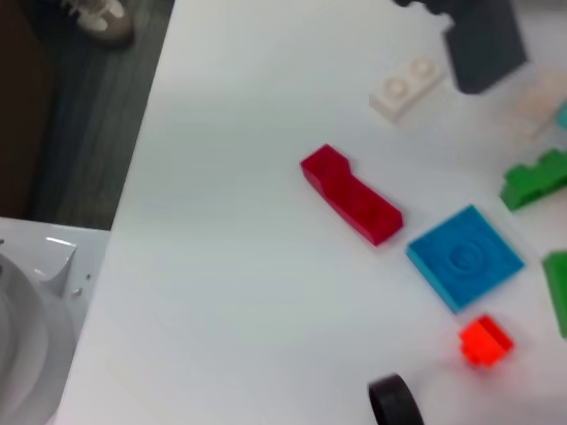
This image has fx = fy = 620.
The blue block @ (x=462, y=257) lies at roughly 9.6 in from the camera.
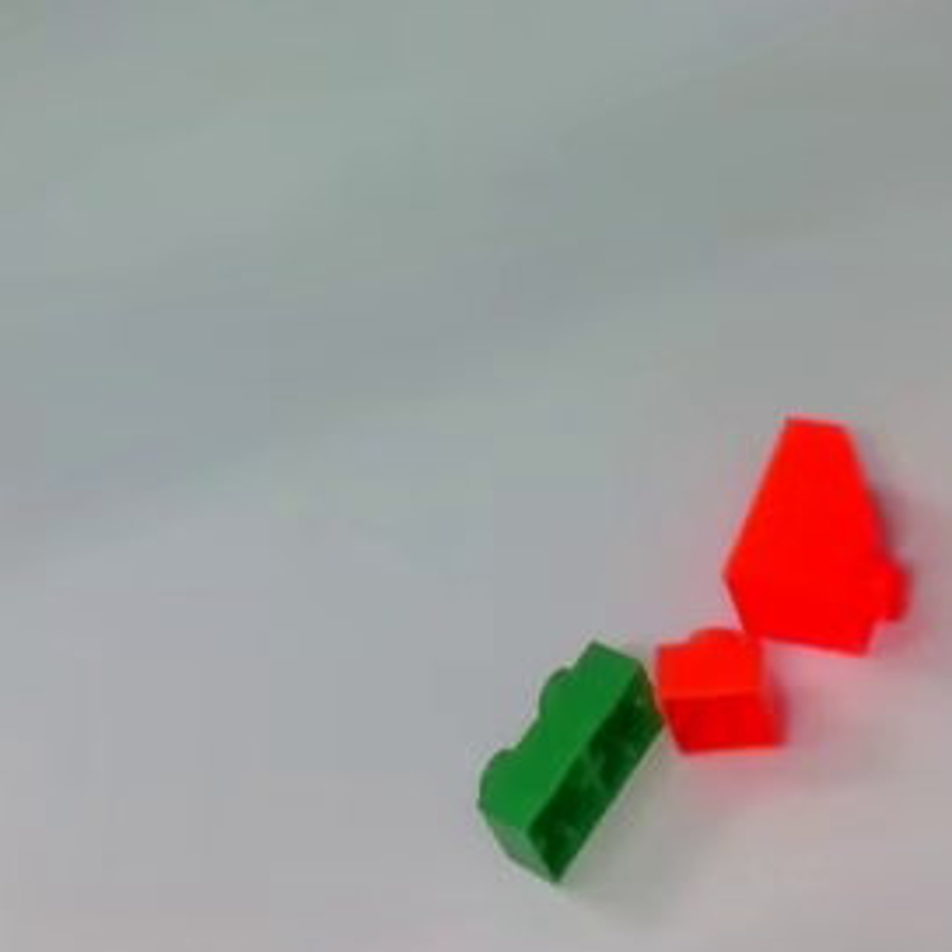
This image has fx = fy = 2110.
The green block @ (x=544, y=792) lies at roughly 11.8 in from the camera.
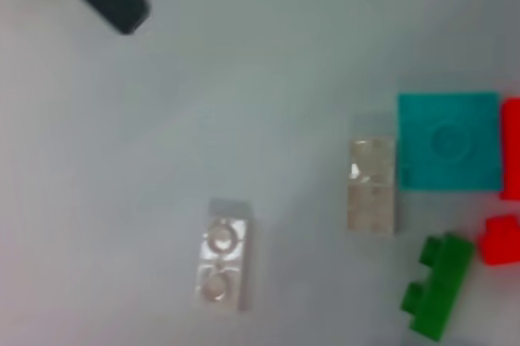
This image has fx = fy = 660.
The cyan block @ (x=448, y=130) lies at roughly 8.1 in from the camera.
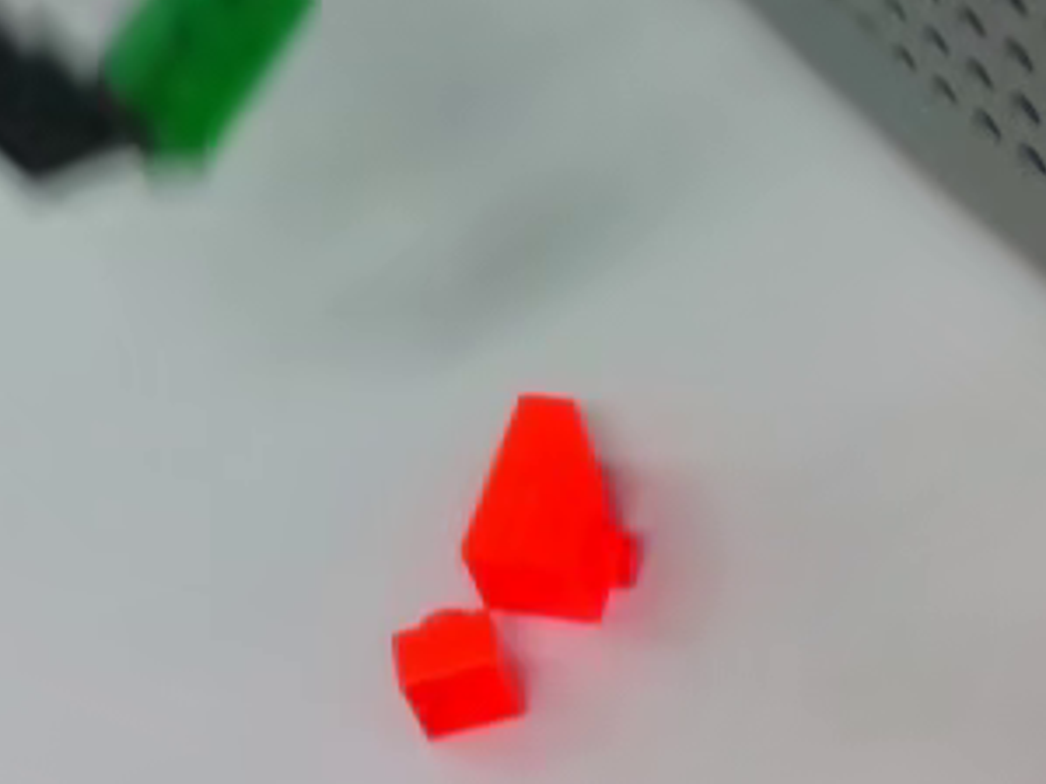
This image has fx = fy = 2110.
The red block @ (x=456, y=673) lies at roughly 12.0 in from the camera.
